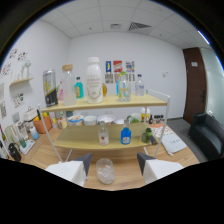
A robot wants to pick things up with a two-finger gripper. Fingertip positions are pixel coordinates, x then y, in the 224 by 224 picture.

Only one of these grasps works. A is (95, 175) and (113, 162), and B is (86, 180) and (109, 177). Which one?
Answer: A

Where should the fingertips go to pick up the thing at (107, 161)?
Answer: [[93, 170], [115, 166]]

